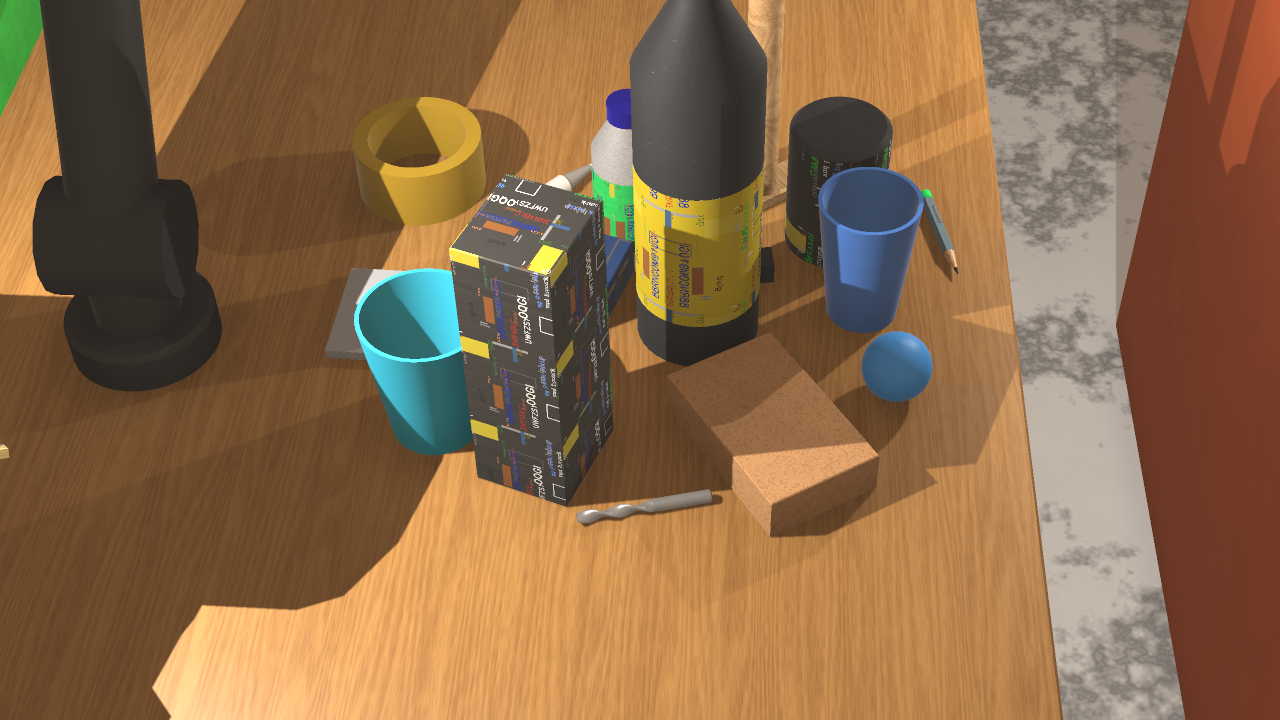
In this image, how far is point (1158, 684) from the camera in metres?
1.871

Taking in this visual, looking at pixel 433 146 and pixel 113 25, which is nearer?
pixel 113 25

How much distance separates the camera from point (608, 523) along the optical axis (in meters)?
1.219

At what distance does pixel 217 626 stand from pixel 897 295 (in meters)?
0.522

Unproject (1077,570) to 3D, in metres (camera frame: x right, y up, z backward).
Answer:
(0.466, -0.224, -1.974)

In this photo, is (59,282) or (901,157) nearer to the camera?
(59,282)

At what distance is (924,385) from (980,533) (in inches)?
4.61

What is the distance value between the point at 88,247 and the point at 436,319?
9.27 inches

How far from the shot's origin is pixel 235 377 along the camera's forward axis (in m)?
1.320

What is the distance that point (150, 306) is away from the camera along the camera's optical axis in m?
1.288

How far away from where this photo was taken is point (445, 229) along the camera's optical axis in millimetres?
1427

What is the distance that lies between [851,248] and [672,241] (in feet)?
0.421

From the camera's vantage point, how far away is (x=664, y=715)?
1.114 meters

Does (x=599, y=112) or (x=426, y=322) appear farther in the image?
(x=599, y=112)

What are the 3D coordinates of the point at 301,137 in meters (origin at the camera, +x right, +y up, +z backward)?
(-0.276, 0.181, -1.510)

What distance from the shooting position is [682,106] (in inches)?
45.45

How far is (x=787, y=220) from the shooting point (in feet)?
4.549
